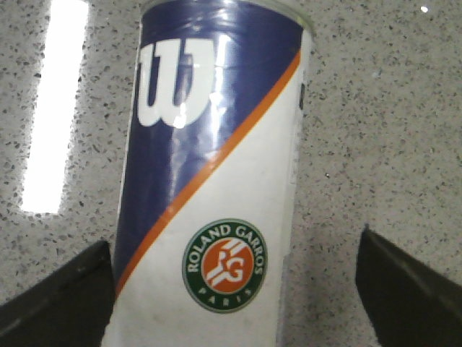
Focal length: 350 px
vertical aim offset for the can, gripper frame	0.03 meters up
